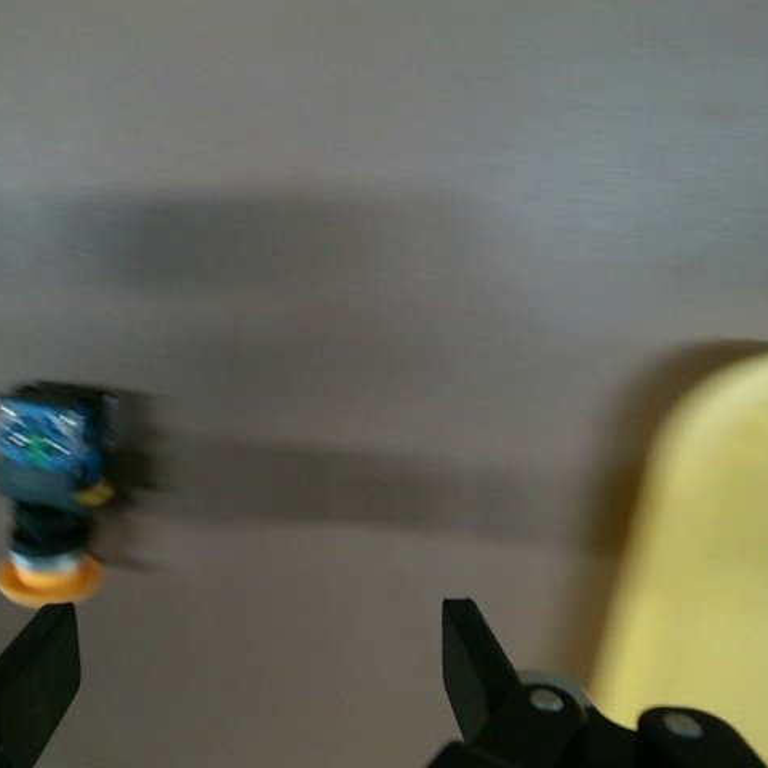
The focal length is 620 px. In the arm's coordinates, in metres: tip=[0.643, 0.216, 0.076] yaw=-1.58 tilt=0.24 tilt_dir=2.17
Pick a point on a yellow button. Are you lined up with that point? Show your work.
Yellow button: at (50, 496)
Where the gripper would land: (310, 492)
Error right in the image ≈ -0.091 m
Error up in the image ≈ 0.004 m
Image right, in the arm's axes = (cos(yaw), sin(yaw)) = (cos(-1.58), sin(-1.58)) = (-0.009, -1.000)
Image up, in the arm's axes = (-sin(yaw), cos(yaw)) = (1.000, -0.009)
Move = error right × image right + error up × image up = -0.091 × (-0.009, -1.000) + 0.004 × (1.000, -0.009) = (0.005, 0.091) m
Target = tip + move = (0.643, 0.216) + (0.005, 0.091) = (0.648, 0.307) m
Length of the move = √(0.005² + 0.091²) = 0.091 m
Lined up (within 0.02 m)? 0.091 ≥ 0.02, so no
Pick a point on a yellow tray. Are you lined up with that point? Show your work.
Yellow tray: at (732, 560)
Where the gripper would land: (310, 492)
Error right in the image ≈ 0.151 m
Error up in the image ≈ -0.017 m
Image right, in the arm's axes = (cos(yaw), sin(yaw)) = (cos(-1.58), sin(-1.58)) = (-0.009, -1.000)
Image up, in the arm's axes = (-sin(yaw), cos(yaw)) = (1.000, -0.009)
Move = error right × image right + error up × image up = 0.151 × (-0.009, -1.000) + (-0.017) × (1.000, -0.009) = (-0.018, -0.151) m
Target = tip + move = (0.643, 0.216) + (-0.018, -0.151) = (0.625, 0.065) m
Length of the move = √((-0.018)² + (-0.151)²) = 0.152 m
Lined up (within 0.02 m)? 0.152 ≥ 0.02, so no
